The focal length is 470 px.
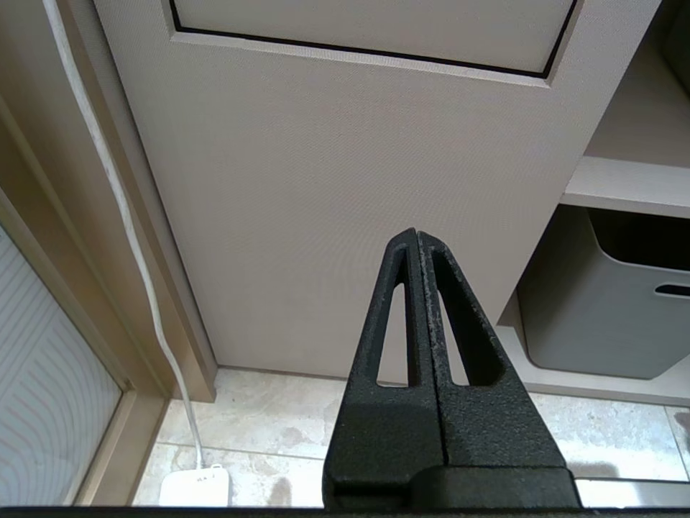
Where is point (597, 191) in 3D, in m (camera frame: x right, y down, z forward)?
(0.276, -0.074, 0.496)

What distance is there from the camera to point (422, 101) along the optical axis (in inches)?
15.95

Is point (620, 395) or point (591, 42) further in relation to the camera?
point (620, 395)

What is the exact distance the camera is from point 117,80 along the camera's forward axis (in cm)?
39.2

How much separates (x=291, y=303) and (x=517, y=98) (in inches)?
15.96

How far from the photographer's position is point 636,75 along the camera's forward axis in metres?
0.689

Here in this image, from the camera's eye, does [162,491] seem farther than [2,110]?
Yes

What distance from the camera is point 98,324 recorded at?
0.551m

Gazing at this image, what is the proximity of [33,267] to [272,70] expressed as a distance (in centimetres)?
28.6

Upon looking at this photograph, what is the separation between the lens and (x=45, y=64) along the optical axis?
344mm

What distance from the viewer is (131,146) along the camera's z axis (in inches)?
16.88

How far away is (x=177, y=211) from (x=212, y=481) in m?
0.386

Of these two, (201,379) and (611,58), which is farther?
(201,379)

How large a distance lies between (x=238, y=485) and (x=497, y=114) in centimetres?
60.2

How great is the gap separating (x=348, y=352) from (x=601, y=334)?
1.315 ft

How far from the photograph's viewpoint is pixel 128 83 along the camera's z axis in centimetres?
41.4

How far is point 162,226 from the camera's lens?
20.86 inches

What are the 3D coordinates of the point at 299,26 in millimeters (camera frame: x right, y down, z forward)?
(-36, -185, 379)

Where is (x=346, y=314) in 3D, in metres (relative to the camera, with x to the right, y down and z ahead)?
(0.003, 0.079, 0.670)

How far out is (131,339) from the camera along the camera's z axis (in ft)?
2.103

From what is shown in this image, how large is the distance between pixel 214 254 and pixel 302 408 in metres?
0.313
